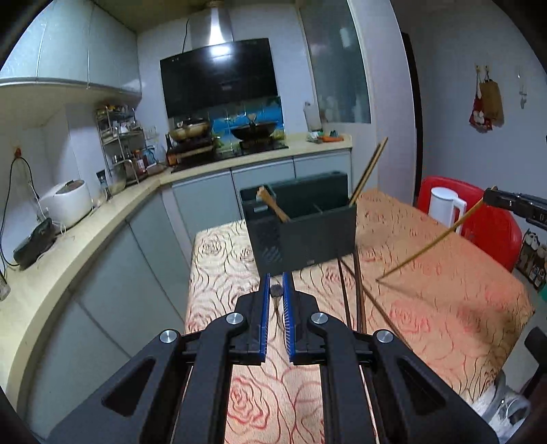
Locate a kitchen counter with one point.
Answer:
(85, 246)

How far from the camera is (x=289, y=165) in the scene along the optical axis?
47.20 inches

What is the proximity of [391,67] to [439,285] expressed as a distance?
110.5 cm

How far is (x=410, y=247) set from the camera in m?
0.406

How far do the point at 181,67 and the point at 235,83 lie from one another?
45.5cm

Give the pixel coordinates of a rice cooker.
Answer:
[67, 202]

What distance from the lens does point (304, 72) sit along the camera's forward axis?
1405 millimetres

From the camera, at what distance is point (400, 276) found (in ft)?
1.119

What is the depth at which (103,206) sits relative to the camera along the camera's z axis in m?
0.841

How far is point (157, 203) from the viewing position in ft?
3.465

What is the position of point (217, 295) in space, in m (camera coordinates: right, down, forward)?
(-0.106, 0.134, 0.381)

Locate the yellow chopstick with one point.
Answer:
(434,241)

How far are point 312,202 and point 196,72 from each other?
58.47 inches

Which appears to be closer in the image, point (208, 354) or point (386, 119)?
point (208, 354)

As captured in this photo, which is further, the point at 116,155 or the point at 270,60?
the point at 270,60

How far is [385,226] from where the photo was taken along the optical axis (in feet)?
1.633

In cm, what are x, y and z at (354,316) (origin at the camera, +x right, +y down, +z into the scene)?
(12.7, 14.1, 29.3)

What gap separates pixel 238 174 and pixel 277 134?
678mm

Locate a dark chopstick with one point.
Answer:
[275,291]

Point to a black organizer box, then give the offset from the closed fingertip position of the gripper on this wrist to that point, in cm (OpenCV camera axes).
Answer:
[308, 236], offset (6.4, -1.7, 25.2)

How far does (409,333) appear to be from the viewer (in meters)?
0.235

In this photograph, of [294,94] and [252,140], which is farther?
[294,94]
